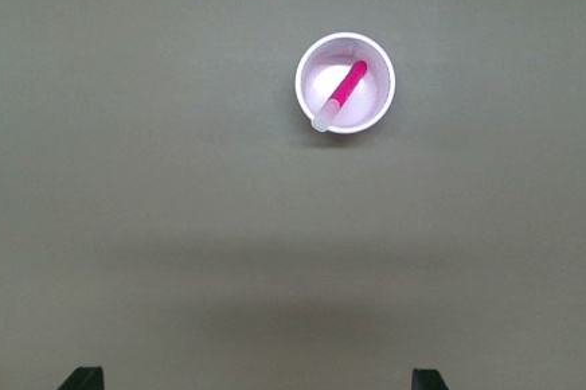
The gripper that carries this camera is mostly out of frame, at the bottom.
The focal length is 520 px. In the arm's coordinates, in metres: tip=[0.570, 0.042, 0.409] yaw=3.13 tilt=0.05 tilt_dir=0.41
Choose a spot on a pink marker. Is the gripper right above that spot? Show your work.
Pink marker: pixel (325, 116)
Going straight down, the gripper lands at: (302, 198)
Gap right in the picture ~ 0.026 m
Gap up in the picture ~ 0.088 m
Picture right, in the arm's axes = (cos(yaw), sin(yaw)) = (cos(3.13), sin(3.13)) = (-1.000, 0.012)
Picture up, in the arm's axes = (-sin(yaw), cos(yaw)) = (-0.012, -1.000)
Move = gap right * picture right + gap up * picture up = 0.026 * (-1.000, 0.012) + 0.088 * (-0.012, -1.000) = (-0.027, -0.088) m
Goal = tip + move = (0.570, 0.042) + (-0.027, -0.088) = (0.543, -0.046) m
Distance to move = sqrt((-0.027)**2 + (-0.088)**2) = 0.092 m
Lined up (within 0.02 m)? 0.092 >= 0.02, so no
